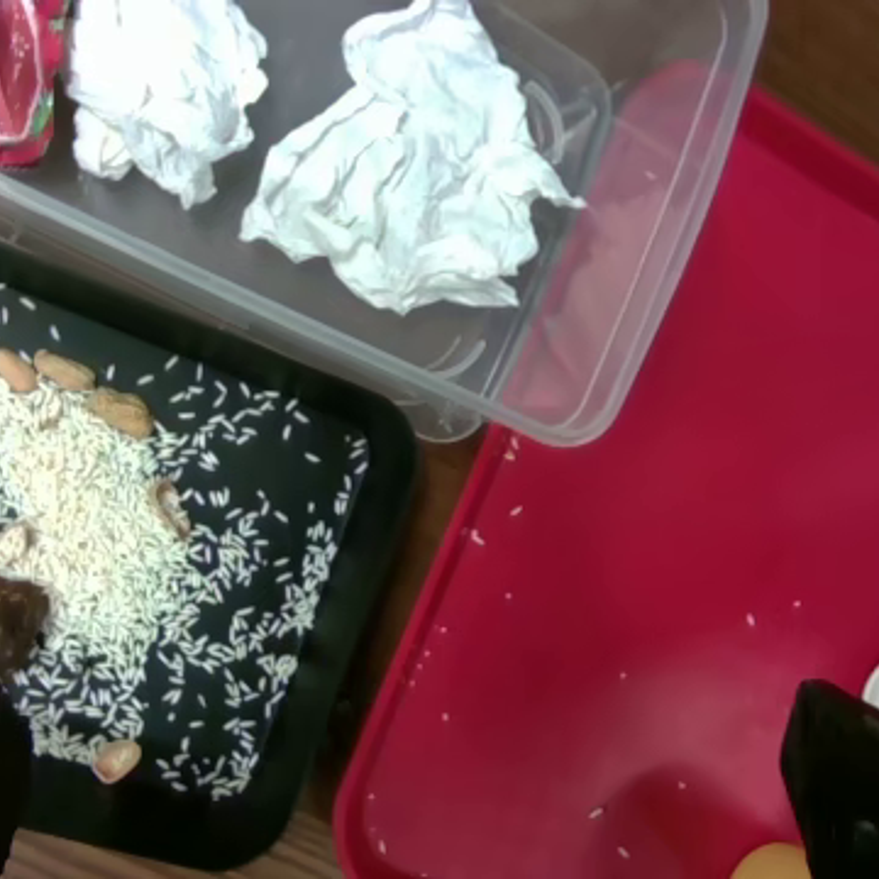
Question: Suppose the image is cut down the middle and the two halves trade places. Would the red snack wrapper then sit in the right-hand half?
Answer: yes

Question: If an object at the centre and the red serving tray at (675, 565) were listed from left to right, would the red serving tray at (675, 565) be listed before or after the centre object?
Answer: after

